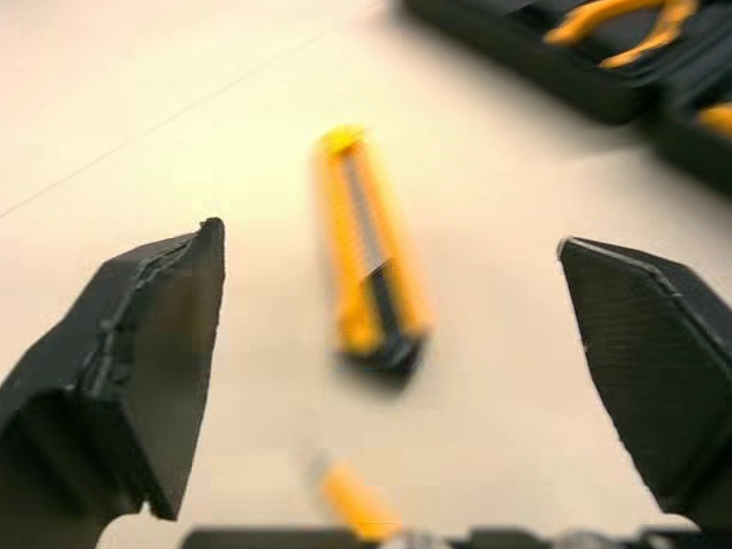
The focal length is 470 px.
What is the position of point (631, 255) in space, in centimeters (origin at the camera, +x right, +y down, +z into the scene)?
(4.4, -0.3, 7.8)

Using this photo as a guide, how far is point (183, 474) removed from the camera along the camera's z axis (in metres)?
0.071

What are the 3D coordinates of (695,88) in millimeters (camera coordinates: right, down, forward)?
(165, -93, 233)

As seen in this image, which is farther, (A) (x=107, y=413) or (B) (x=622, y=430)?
(B) (x=622, y=430)

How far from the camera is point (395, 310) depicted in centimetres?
19.3

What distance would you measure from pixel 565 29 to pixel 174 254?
27.7 centimetres

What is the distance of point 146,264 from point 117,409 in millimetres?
22

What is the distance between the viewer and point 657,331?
68mm

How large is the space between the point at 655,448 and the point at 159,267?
0.259 ft

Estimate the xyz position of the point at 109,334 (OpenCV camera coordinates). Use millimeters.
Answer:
(-32, 7, 58)

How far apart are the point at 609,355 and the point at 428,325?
0.361ft

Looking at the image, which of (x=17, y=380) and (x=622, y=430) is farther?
(x=622, y=430)

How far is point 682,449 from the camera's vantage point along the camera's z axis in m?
0.064

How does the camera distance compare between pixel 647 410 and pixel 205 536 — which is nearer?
pixel 205 536

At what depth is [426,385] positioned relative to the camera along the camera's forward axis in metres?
0.177

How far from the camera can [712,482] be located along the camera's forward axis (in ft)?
0.201

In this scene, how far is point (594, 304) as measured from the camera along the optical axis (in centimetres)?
8.7

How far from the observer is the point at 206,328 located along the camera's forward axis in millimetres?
86

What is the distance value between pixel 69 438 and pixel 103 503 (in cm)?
1.2

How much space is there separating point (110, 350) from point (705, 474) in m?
0.079

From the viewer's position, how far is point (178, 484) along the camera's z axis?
6.9 centimetres
